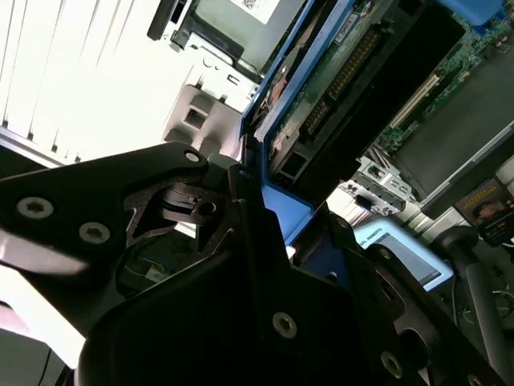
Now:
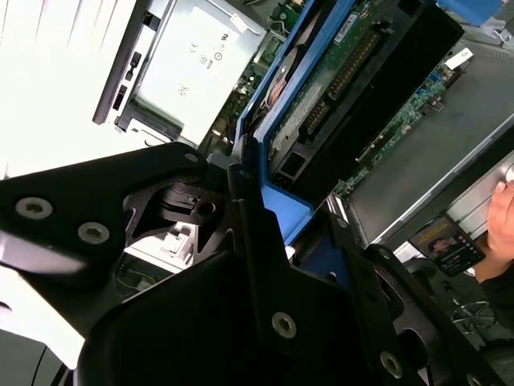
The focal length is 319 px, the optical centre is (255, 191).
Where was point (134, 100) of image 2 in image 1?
[194, 12]
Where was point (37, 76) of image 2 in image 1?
[69, 16]
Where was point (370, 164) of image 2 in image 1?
[421, 117]
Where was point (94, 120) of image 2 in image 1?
[149, 34]
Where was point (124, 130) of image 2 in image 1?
[182, 47]
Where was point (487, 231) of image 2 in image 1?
out of view
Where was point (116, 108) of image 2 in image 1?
[175, 21]
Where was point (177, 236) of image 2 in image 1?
hidden
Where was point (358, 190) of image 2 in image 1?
[406, 146]
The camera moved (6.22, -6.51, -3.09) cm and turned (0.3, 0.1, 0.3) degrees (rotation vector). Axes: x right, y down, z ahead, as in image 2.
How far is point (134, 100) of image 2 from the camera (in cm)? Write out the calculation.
In image 1: (194, 12)
Lens distortion: small
Corrected for the turn = (194, 12) rotated by (-0.3, -0.1, -0.3) degrees = (193, 14)
Disparity in y = 14 - 100 = -86 px
Pixels from centre = 14 - 191 = -177 px
Depth = (focal length · move down - pixels from centre · move ahead) / disparity = (319 · (-6.51) - (-177) · (-3.09)) / (-86) = (-2076.69 - 546.93) / (-86) = -2623.62 / (-86) = 30.5 cm
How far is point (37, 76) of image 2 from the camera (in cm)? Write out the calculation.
In image 1: (69, 16)
Lens distortion: small
Corrected for the turn = (69, 16) rotated by (-0.3, -0.1, -0.3) degrees = (68, 19)
Disparity in y = 19 - 76 = -57 px
Pixels from centre = 19 - 191 = -172 px
Depth = (focal length · move down - pixels from centre · move ahead) / disparity = (319 · (-6.51) - (-172) · (-3.09)) / (-57) = (-2076.69 - 531.48) / (-57) = -2608.17 / (-57) = 45.8 cm
